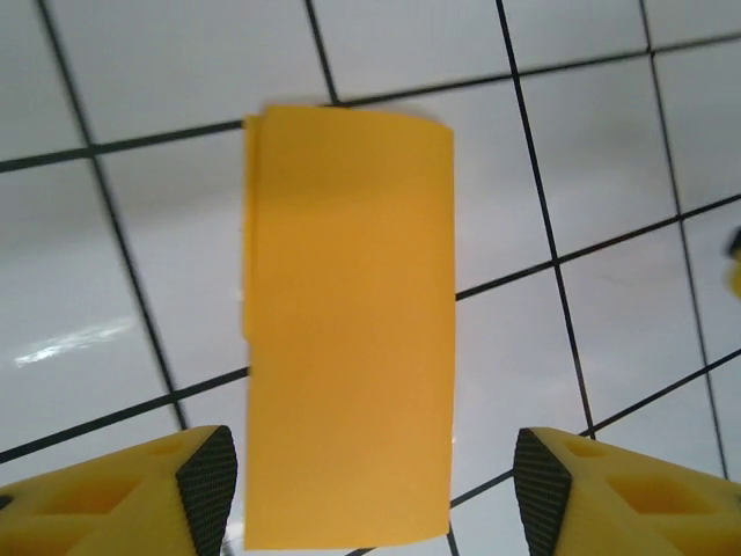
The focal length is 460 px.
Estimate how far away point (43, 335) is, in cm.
16.7
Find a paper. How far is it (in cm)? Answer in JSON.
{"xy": [351, 277], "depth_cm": 20.7}
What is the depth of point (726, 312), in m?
0.297
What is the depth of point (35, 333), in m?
0.167
